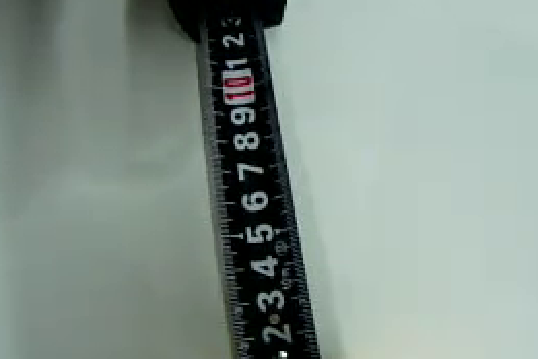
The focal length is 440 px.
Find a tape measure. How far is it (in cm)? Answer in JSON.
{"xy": [266, 291], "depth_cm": 11.8}
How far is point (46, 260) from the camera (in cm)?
14.1
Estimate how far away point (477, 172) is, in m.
0.141
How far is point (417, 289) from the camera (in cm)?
13.1
